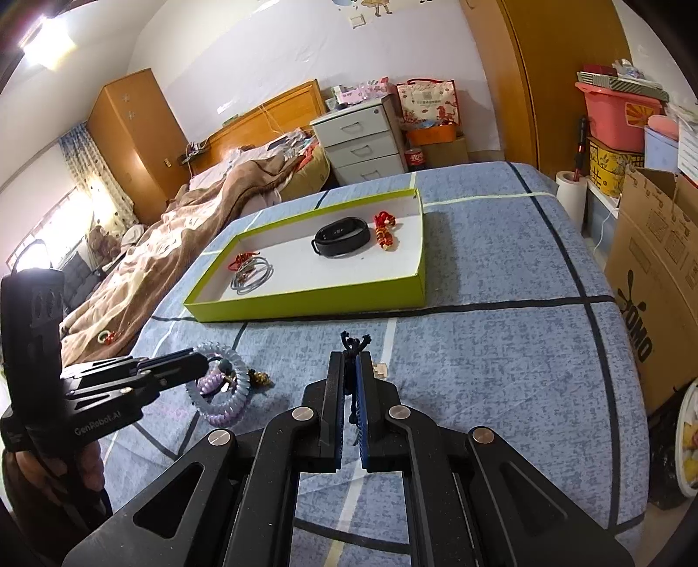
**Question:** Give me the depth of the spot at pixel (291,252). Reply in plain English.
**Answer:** Looking through the camera, the spot at pixel (291,252) is about 34 cm away.

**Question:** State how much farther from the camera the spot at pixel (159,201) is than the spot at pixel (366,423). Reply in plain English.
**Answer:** The depth gap between the spot at pixel (366,423) and the farther spot at pixel (159,201) is 182 cm.

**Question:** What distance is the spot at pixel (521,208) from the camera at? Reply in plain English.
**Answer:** The z-distance from the camera to the spot at pixel (521,208) is 24 cm.

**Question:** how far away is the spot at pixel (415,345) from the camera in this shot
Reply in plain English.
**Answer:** The estimated depth of the spot at pixel (415,345) from the camera is 18 cm.

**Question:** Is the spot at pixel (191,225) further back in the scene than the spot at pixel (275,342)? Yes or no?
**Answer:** Yes.

